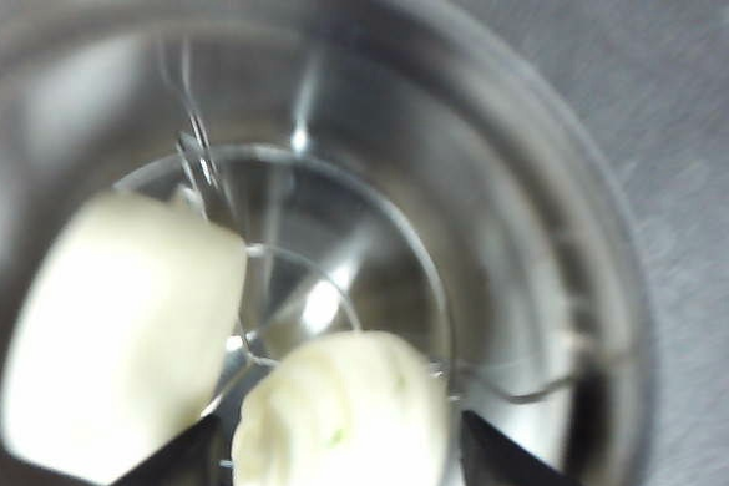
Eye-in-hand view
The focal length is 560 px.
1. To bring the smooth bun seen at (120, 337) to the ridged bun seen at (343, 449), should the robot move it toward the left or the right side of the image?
Right.
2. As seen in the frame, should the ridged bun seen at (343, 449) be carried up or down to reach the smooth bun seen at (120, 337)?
Up.
